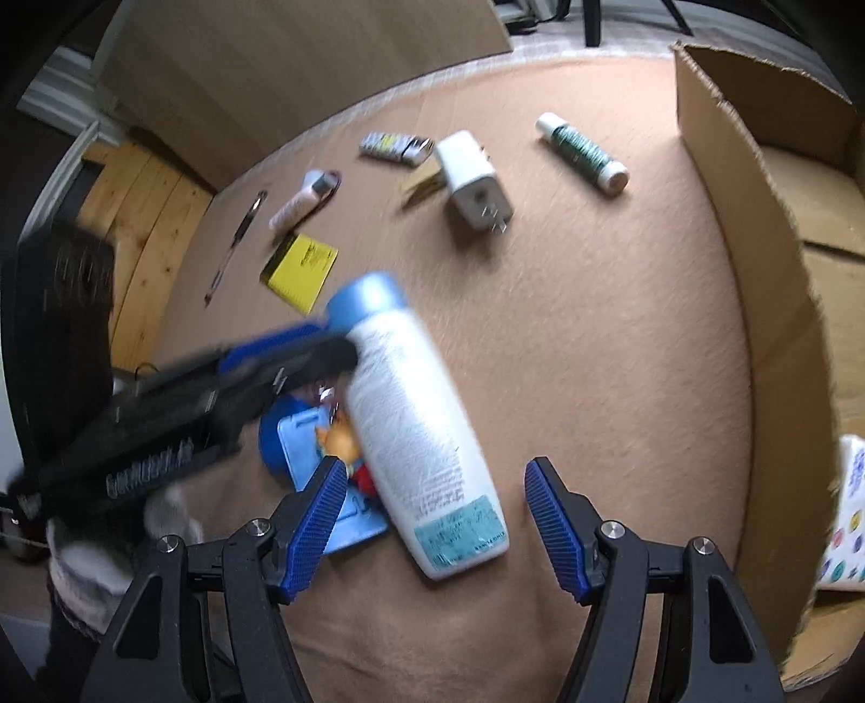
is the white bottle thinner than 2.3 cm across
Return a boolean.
false
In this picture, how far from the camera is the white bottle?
12.8 cm, roughly.
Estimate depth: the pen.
I'd say 32.0 cm.
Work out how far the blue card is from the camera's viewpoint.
15.1 cm.
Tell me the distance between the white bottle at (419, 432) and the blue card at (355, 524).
About 6.6 cm.
